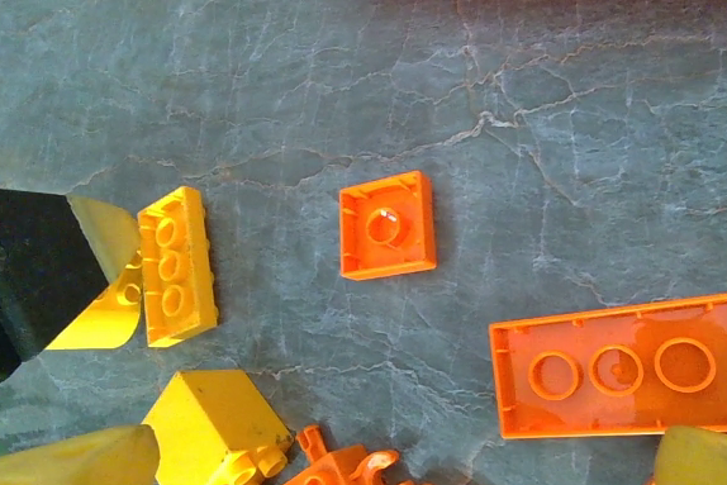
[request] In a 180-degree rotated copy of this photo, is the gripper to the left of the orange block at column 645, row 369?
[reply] No.
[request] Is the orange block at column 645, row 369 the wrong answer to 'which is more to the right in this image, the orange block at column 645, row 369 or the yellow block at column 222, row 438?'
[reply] No.
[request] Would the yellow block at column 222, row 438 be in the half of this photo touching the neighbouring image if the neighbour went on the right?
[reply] No.
